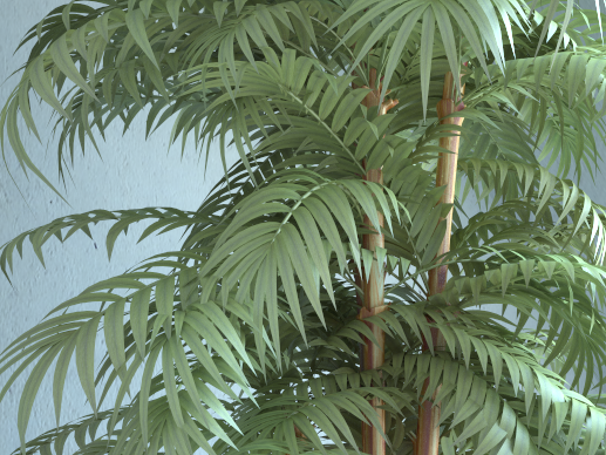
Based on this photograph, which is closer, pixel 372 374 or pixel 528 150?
pixel 372 374

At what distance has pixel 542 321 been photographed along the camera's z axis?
4.36 ft

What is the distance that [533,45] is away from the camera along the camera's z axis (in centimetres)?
136

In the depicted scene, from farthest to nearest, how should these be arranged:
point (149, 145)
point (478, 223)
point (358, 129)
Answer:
point (149, 145), point (478, 223), point (358, 129)

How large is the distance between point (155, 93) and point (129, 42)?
3.89 ft

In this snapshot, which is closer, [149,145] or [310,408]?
[310,408]

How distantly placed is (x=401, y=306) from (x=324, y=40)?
320 millimetres

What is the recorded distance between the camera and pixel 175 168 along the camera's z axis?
7.54 feet

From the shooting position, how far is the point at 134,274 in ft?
3.46

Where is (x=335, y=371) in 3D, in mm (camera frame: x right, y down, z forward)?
(38, 165, 1190)

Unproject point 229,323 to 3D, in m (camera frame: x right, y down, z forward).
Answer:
(-0.07, 0.09, 0.97)

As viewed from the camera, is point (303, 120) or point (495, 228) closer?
point (303, 120)

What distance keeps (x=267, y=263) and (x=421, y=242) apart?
0.31 metres

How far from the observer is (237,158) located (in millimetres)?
2363

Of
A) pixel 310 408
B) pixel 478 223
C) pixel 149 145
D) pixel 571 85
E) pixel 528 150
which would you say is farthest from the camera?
pixel 149 145

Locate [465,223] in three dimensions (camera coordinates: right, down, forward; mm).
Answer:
(414, -10, 2625)

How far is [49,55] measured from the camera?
39.3 inches

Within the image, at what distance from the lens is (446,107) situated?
4.17 feet

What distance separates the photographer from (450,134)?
4.08ft

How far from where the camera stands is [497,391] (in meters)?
1.11

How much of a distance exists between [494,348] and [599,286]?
0.15 metres

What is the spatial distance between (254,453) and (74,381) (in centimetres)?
120

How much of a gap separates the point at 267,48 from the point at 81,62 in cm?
38
